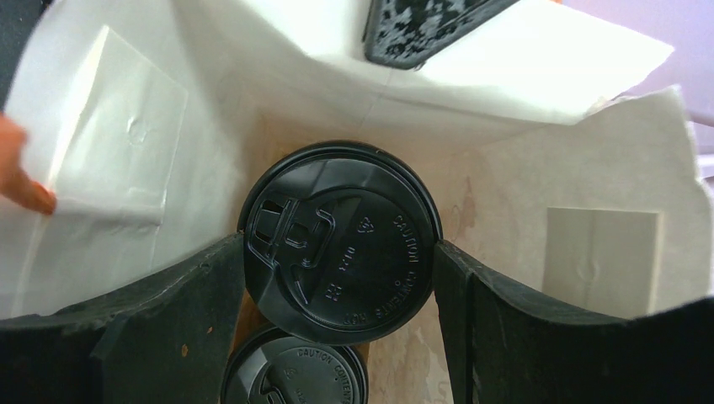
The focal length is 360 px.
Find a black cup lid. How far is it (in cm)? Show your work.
Pixel: (340, 225)
Opposite edges: (328, 143), (355, 343)
Span in the image = √((355 − 328)² + (343 − 143)²) = 202 px
True span ≈ 8.1 cm
Depth = focal length × true span / span in the image = 360 × 8.1 / 202 = 14.4 cm
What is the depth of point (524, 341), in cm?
6.5
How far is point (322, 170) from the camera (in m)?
0.139
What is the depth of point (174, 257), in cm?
14.5
